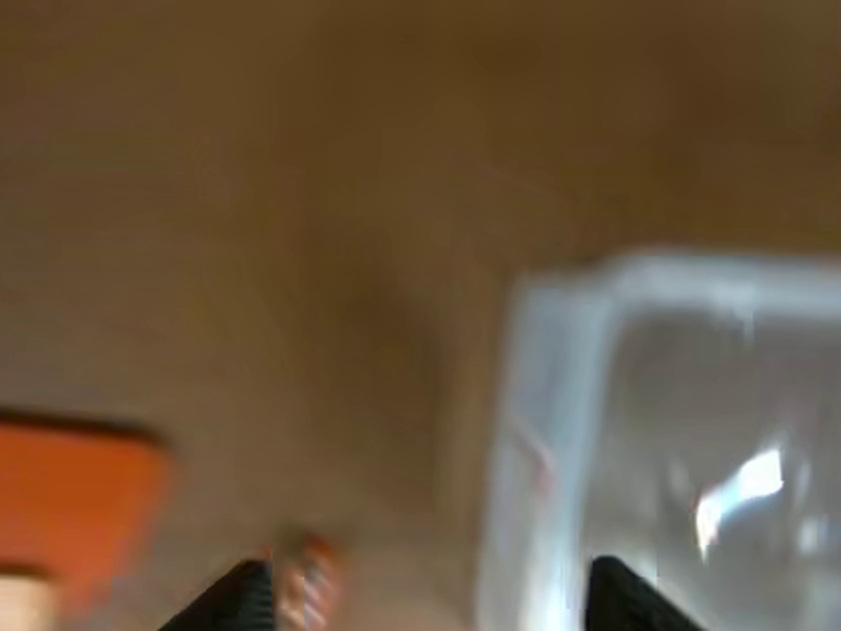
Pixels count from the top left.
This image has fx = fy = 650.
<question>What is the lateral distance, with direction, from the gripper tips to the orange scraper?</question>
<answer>I'd say 15.2 cm left.</answer>
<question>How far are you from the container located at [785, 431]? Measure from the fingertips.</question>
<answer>25.4 cm in a straight line.</answer>
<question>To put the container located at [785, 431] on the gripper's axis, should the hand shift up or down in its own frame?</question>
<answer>Move down.</answer>
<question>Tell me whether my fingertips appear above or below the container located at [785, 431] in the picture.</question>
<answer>The fingertips appear below the container located at [785, 431] in the picture.</answer>
